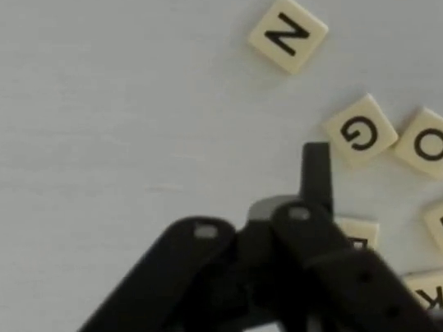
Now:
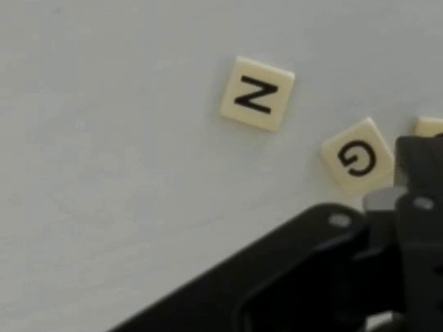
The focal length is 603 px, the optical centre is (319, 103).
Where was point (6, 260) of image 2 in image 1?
out of view
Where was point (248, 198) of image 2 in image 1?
[244, 128]
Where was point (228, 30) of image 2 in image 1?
out of view
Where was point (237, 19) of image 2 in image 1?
out of view
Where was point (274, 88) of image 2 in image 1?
[305, 34]
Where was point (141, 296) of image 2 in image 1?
[111, 187]
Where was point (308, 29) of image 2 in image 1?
out of view
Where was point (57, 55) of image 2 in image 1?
out of view
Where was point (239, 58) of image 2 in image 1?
out of view
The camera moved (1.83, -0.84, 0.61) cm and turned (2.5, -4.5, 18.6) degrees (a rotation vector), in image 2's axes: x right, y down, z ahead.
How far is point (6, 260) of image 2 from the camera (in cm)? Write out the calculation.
Same point in image 1: out of view, so can't triangulate
Depth by eye ≈ 19.4 cm
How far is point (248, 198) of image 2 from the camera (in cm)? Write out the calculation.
Same point in image 1: (244, 128)
Lens distortion: small
With the camera's turn undone = (244, 128) rotated by (-2.5, 4.5, -18.6) degrees = (307, 169)
Disparity in x = 307 - 248 = 59 px
Pixels from centre = 307 - 319 = -12 px
Depth = (focal length * move right - pixels from centre * move ahead) / disparity = (603 * 1.83 - (-12) * 0.61) / 59 = (1103.49 - (-7.32)) / 59 = 1110.81 / 59 = 18.8 cm
